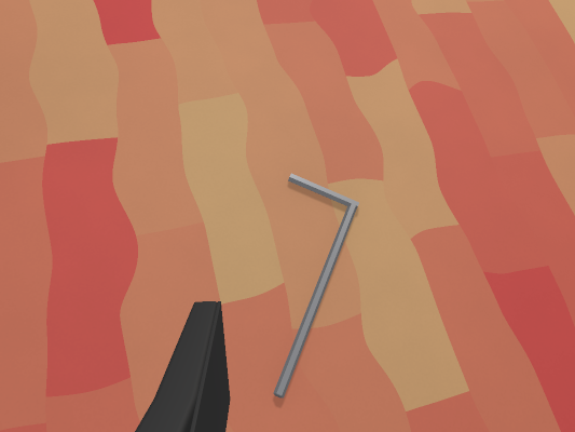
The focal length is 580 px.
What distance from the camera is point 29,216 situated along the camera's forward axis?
0.633 feet

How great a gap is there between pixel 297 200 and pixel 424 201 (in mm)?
50

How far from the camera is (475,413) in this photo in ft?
0.608

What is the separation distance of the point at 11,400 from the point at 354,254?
113 mm

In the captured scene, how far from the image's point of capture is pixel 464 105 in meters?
0.244

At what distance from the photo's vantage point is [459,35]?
263 millimetres

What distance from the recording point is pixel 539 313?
204 mm

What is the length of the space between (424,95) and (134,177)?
4.90 inches

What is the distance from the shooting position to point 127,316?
183 mm

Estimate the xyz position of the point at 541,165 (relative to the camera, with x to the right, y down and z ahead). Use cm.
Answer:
(10.6, -2.1, 23.5)

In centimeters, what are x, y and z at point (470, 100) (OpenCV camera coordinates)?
(8.0, -5.0, 24.5)

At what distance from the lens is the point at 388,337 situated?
192 mm

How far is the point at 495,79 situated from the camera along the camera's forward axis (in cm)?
25.4
